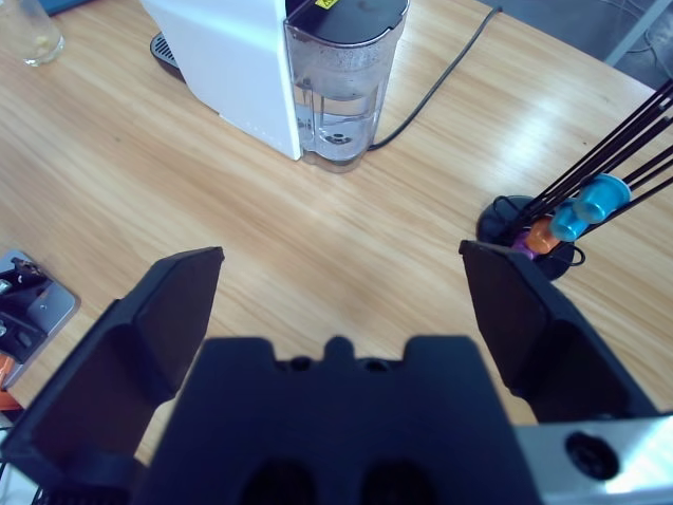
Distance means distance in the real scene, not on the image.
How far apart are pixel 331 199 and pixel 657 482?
1.184 feet

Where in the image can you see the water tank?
(341,88)

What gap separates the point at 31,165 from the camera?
391mm

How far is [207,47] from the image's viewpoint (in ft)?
1.040

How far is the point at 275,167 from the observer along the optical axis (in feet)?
1.301

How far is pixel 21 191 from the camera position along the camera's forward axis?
1.239 ft

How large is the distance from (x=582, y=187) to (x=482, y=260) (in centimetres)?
20.5

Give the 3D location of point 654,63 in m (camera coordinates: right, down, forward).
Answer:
(1.663, -0.991, 1.556)

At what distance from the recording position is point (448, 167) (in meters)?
0.401

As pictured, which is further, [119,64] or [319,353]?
[119,64]

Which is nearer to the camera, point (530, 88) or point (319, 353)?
point (319, 353)

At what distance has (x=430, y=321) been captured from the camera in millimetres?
332

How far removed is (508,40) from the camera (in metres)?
0.483

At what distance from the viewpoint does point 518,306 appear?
8.6 centimetres

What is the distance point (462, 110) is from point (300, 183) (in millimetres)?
247

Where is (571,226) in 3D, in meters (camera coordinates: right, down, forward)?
(0.196, -0.022, 0.258)

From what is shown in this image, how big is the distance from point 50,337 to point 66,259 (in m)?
0.086
